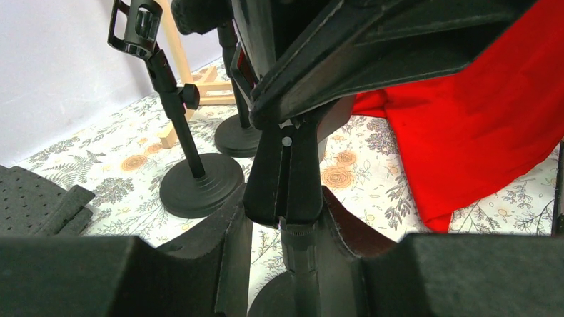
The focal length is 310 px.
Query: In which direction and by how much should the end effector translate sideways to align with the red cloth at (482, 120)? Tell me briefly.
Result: Close to 0.275 m to the right.
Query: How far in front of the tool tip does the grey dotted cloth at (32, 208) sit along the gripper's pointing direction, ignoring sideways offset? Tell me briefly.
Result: The grey dotted cloth at (32, 208) is 0.112 m ahead.
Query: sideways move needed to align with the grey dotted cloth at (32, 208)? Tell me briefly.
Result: My estimate is 0.333 m to the left.
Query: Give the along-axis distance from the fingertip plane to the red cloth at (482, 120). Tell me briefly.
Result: Approx. 0.231 m.
